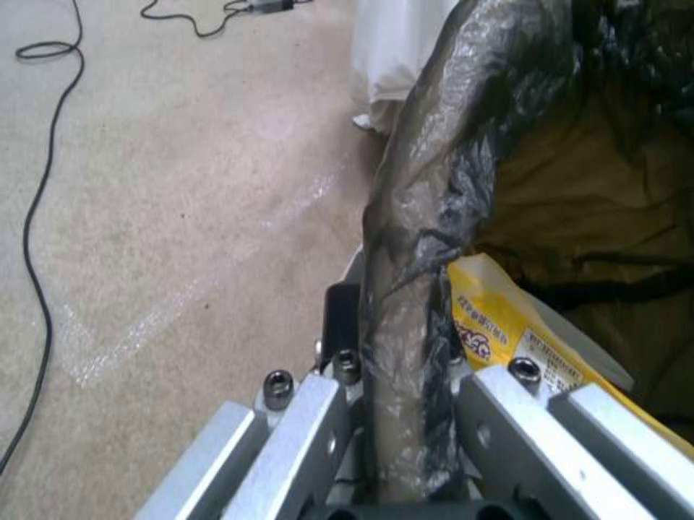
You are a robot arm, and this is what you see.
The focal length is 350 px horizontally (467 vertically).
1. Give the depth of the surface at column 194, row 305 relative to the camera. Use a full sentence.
Relative to the camera, the surface at column 194, row 305 sits at a depth of 0.559 m.
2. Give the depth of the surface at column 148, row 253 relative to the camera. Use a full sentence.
Relative to the camera, the surface at column 148, row 253 sits at a depth of 0.604 m.
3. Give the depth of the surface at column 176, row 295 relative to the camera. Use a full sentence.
Relative to the camera, the surface at column 176, row 295 sits at a depth of 0.565 m.
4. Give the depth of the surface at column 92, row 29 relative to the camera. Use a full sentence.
Relative to the camera, the surface at column 92, row 29 sits at a depth of 1.023 m.
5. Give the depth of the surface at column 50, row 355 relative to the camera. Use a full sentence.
Relative to the camera, the surface at column 50, row 355 sits at a depth of 0.486 m.
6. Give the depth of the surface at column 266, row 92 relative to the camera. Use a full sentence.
Relative to the camera, the surface at column 266, row 92 sits at a depth of 0.948 m.
